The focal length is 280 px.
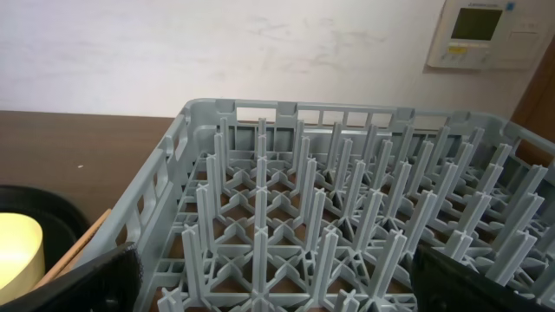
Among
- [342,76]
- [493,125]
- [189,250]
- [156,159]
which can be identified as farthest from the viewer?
[342,76]

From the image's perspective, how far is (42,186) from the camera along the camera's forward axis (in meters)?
0.387

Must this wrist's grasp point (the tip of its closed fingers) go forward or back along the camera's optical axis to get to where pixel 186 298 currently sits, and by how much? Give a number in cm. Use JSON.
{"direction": "forward", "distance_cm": 14.8}

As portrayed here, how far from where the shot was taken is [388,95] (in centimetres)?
60.9

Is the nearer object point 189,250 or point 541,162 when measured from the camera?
point 189,250

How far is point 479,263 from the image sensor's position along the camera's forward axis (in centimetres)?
29.6

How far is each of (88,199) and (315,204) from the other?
301 mm

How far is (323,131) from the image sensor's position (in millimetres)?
461

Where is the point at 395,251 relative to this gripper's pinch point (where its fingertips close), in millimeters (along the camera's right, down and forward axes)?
(93, 40, 122)

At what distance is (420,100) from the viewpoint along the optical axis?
61.7 centimetres

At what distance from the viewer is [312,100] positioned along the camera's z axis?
0.606 meters

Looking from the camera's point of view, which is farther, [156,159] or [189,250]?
[156,159]

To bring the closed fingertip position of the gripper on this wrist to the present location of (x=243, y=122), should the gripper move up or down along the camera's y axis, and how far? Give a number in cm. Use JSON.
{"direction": "up", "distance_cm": 8.7}

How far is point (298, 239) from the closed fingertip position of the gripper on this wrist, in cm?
22.1

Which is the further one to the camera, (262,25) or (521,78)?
(521,78)

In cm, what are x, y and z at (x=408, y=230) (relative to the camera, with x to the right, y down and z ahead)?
(13.7, 7.9, 28.9)

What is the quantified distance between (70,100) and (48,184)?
0.901 feet

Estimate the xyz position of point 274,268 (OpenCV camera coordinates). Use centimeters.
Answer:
(-0.1, 11.1, 27.5)

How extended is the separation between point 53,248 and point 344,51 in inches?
21.61

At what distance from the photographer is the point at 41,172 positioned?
1.354 ft

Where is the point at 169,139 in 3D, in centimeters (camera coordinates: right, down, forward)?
(-11.8, -1.8, 31.5)

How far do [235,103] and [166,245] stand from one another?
9.23 inches

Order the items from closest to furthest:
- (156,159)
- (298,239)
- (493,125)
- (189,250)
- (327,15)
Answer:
1. (189,250)
2. (156,159)
3. (298,239)
4. (493,125)
5. (327,15)

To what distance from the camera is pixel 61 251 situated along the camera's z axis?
0.289m

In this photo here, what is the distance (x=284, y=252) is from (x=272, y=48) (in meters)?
0.405

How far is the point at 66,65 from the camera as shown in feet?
1.816

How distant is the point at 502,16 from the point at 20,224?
80.4 centimetres
